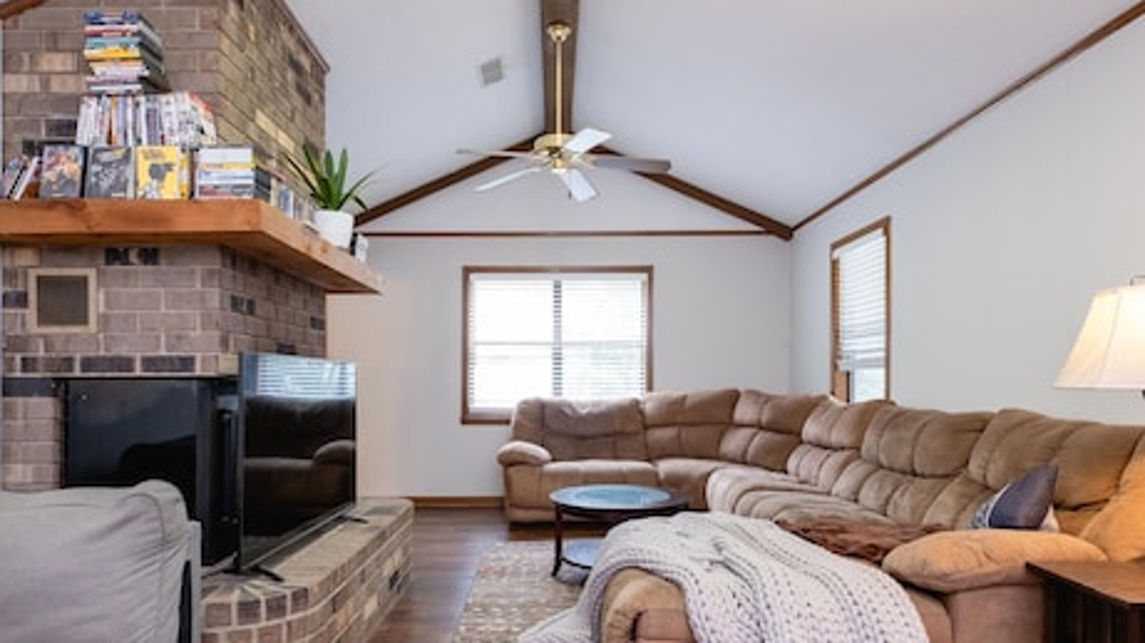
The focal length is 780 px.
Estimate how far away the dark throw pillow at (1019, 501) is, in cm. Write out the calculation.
Edges: (973, 515), (1052, 515)
Actual size ≈ 25.1 cm
Size in the image = 1052 - 973 = 79 px
Distance from the camera = focal length · actual size / size in the image = 780 · 25.1 / 79 = 247.8 cm
